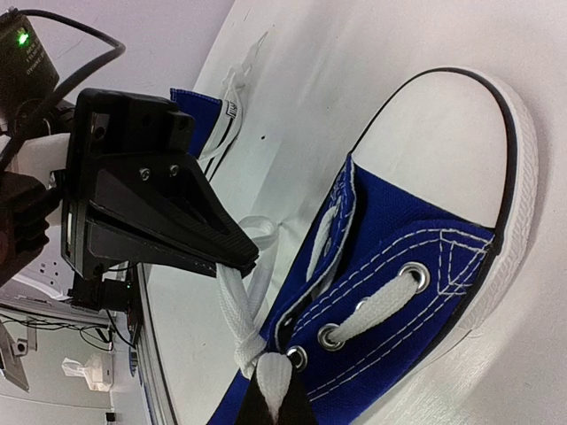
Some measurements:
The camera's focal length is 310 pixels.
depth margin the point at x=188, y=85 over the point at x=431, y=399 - 49.8 centimetres
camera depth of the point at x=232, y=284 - 12.2 centimetres
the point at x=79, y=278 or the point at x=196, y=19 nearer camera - The point at x=79, y=278
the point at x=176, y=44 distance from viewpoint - 54.7 centimetres
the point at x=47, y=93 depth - 13.9 centimetres
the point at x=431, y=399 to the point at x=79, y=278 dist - 55.7 centimetres
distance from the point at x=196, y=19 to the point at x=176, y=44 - 6.9 centimetres
